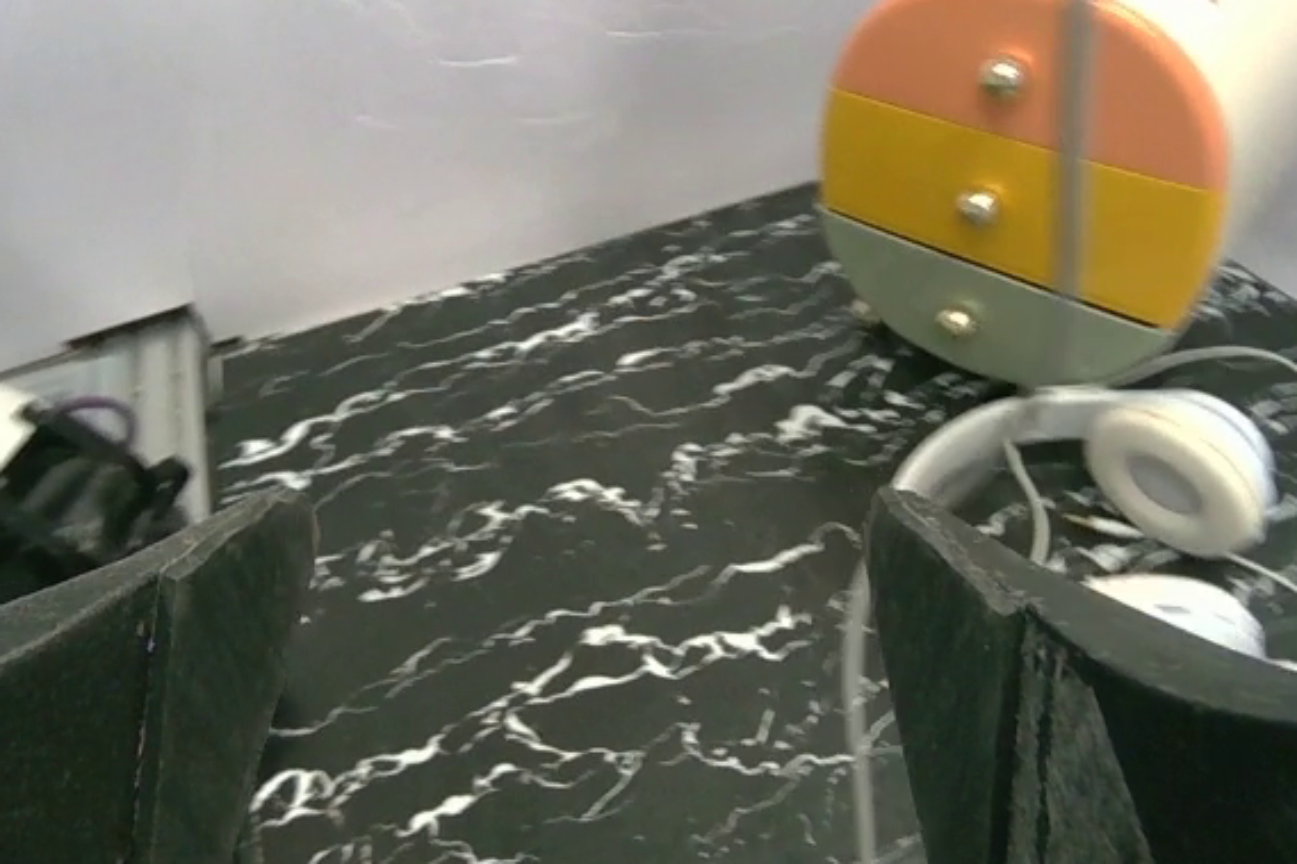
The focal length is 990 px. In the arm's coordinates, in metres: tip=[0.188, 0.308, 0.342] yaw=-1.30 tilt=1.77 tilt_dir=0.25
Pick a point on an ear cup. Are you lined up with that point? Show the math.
Ear cup: pixel (1175, 450)
Spot straight below the gripper: below the picture
Gap right in the picture ≈ 0.256 m
Gap up in the picture ≈ 0.253 m
Picture right, in the arm's axes = (cos(yaw), sin(yaw)) = (cos(-1.30), sin(-1.30)) = (0.267, -0.964)
Picture up, in the arm's axes = (-sin(yaw), cos(yaw)) = (0.964, 0.267)
Move = gap right · picture right + gap up · picture up = 0.256 · (0.267, -0.964) + 0.253 · (0.964, 0.267) = (0.312, -0.179) m
New position = tip + move = (0.188, 0.308) + (0.312, -0.179) = (0.500, 0.129) m
Distance to move = √(0.312² + (-0.179)²) = 0.360 m
Lined up (within 0.02 m)? 0.360 ≥ 0.02, so no
